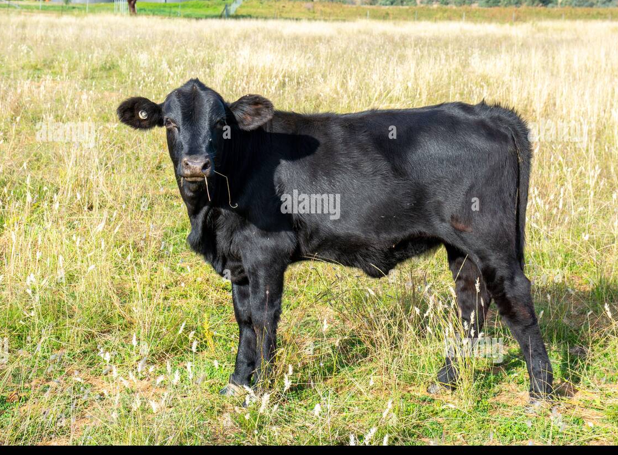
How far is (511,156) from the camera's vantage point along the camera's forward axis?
382cm

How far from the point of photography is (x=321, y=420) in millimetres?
3327

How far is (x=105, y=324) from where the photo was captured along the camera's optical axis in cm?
446

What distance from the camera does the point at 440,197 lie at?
12.2 feet

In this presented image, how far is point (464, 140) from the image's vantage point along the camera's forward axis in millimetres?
3788

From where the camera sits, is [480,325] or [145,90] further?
[145,90]

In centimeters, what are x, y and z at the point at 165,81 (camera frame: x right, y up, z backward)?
(-234, 237, -1035)

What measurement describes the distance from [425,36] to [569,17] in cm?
2913

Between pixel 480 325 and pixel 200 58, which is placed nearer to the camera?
pixel 480 325

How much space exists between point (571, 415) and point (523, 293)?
2.39 feet

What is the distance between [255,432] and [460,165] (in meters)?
1.90

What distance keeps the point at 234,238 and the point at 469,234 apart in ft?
4.56

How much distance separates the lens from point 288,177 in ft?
12.7

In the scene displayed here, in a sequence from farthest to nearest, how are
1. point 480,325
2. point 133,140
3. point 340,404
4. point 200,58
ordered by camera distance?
point 200,58 > point 133,140 > point 480,325 > point 340,404

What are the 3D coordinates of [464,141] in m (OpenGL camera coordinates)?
(0.93, 0.51, -3.79)

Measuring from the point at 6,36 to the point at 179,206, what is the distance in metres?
13.9

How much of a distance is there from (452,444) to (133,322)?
92.3 inches

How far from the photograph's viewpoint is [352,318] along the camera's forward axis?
438 centimetres

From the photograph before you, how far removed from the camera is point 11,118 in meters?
8.91

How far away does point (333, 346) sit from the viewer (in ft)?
14.1

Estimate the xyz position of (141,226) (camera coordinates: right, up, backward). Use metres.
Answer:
(-1.51, 0.00, -5.75)

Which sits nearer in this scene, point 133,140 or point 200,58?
point 133,140

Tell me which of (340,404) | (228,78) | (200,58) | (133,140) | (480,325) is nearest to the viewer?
(340,404)
